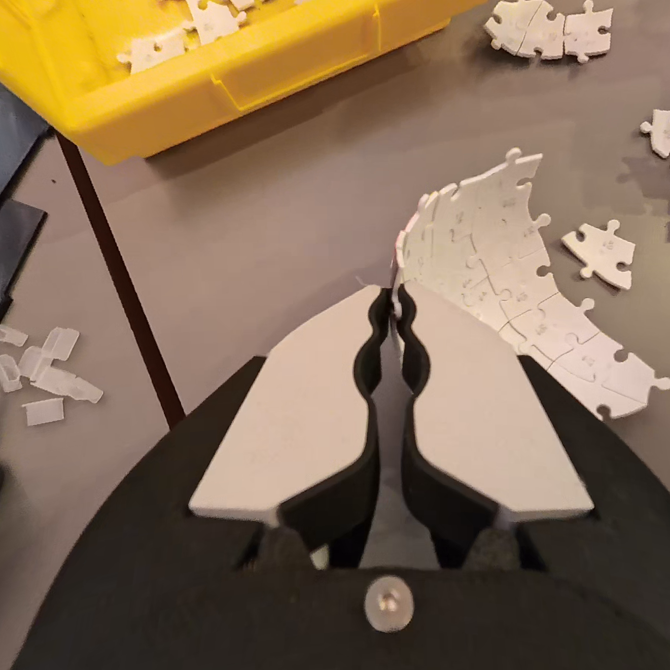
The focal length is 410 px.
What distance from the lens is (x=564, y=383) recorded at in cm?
17.1

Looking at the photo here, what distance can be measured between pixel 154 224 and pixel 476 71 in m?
0.194

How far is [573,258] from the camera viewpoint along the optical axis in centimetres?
19.1

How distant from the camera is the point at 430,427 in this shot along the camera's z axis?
2.97 inches

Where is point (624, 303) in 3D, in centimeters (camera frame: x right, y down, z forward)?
(14.4, -1.6, 18.4)

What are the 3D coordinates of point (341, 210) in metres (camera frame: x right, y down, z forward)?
(0.005, -0.066, 0.213)

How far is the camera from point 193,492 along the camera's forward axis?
70mm

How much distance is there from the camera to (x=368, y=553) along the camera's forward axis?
18.6cm

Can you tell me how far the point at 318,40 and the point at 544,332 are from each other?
0.547 ft

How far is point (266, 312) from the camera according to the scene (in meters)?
0.211

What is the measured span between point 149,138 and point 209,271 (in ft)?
0.212

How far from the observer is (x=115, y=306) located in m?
0.234

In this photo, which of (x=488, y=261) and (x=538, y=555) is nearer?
(x=538, y=555)

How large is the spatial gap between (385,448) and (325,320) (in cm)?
10.5

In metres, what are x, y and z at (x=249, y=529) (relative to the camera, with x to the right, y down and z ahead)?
(-0.012, 0.029, 0.064)

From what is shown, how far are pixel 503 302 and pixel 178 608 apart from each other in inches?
6.64

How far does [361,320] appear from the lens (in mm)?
107

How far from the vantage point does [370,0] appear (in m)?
0.172

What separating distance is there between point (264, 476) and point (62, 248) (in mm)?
229
